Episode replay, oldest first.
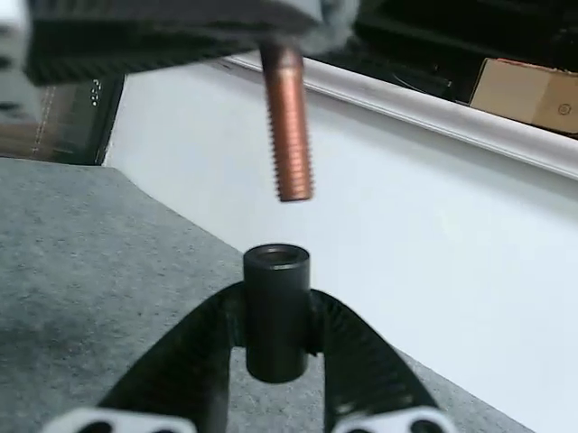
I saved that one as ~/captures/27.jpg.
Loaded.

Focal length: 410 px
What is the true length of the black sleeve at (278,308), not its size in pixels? Approx. 4.0 cm
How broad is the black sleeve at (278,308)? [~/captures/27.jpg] Approx. 1.9 cm
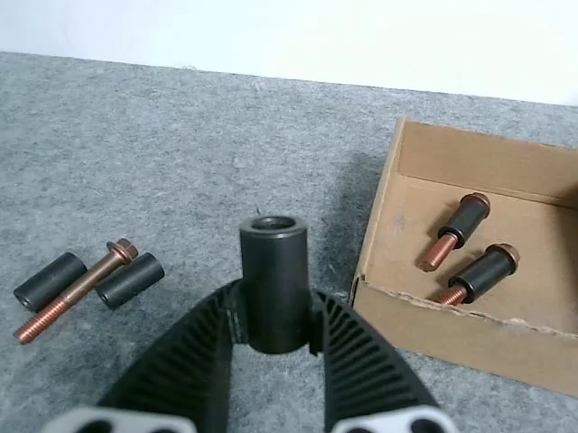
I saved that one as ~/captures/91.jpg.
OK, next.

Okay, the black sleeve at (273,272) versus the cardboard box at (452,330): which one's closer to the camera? The black sleeve
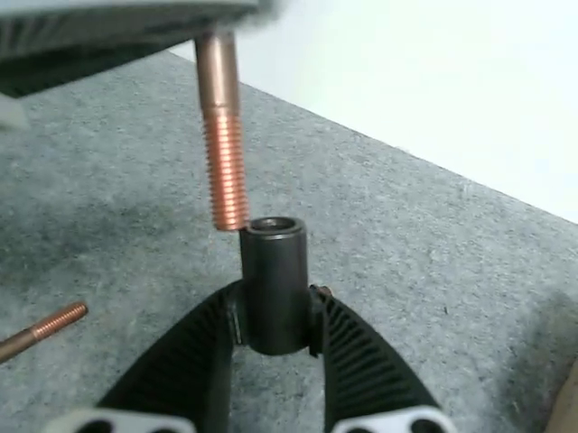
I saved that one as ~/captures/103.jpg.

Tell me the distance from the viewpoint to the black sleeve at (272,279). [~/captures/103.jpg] Approx. 11.1 cm
